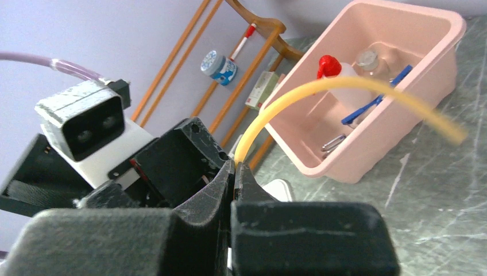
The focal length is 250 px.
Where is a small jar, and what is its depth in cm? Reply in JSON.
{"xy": [374, 67], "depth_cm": 44.9}
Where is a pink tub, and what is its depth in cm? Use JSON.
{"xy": [413, 34], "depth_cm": 40.0}
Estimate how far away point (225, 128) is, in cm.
77.8
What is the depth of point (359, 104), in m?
0.500
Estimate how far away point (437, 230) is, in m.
0.352
